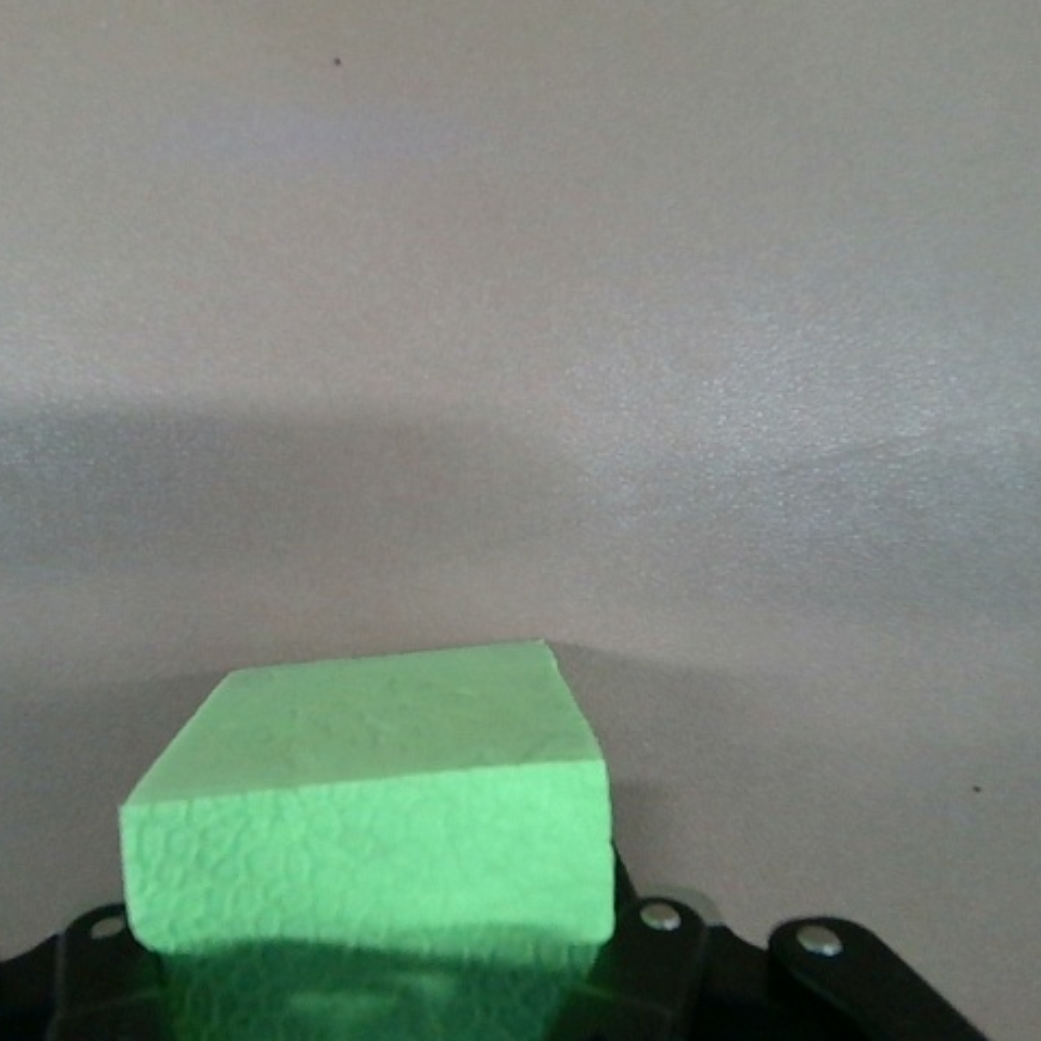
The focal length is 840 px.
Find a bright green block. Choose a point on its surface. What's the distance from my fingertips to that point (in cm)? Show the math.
Where the fingertips would meet: pixel (405, 829), depth: about 16.4 cm
Bright green block: pixel (404, 801), depth: about 10.5 cm
Ahead = object depth - fingertip depth = 10.5 - 16.4 = -5.9 cm
Right of the fingertips: about 0.4 cm
Down from the fingertips: about -2.5 cm
Distance = sqrt(ahead^2 + right^2 + down^2) = sqrt((-5.9)^2 + 0.4^2 + (-2.5)^2) = 6.4 cm
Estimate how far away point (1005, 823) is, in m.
0.17
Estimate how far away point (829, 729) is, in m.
0.16
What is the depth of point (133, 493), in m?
0.16
